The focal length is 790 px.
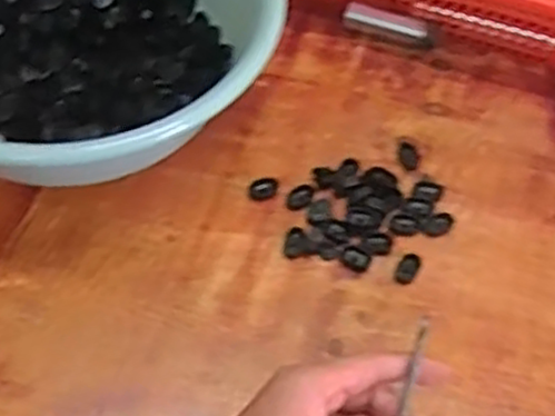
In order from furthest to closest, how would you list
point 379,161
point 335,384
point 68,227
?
point 379,161 > point 68,227 > point 335,384

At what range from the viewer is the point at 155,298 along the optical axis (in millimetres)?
509

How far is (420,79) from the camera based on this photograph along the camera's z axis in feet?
2.088

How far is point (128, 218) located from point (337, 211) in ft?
0.472

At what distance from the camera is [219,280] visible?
0.521 m

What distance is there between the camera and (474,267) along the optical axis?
0.547 meters

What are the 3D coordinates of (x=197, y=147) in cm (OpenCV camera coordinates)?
(-5.9, -4.4, 57.6)

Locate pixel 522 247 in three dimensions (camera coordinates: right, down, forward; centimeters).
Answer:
(16.2, 2.6, 55.9)

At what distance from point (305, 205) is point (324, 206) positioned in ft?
0.042

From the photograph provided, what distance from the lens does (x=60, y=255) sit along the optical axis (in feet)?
1.694

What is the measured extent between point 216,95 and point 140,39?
147 millimetres

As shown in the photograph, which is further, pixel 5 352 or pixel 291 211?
pixel 291 211

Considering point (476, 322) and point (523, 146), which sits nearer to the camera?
point (476, 322)

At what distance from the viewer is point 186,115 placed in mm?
476

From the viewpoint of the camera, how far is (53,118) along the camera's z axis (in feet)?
1.797

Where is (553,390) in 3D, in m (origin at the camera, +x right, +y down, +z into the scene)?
(0.163, 0.109, 0.505)

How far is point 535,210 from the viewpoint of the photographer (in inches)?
22.77

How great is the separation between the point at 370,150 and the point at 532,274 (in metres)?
0.137

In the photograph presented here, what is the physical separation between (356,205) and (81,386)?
0.220 metres

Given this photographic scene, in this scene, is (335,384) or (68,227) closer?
(335,384)

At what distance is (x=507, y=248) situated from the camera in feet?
1.827

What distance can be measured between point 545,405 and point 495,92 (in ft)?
0.816

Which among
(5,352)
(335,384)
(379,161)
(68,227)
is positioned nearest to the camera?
(335,384)
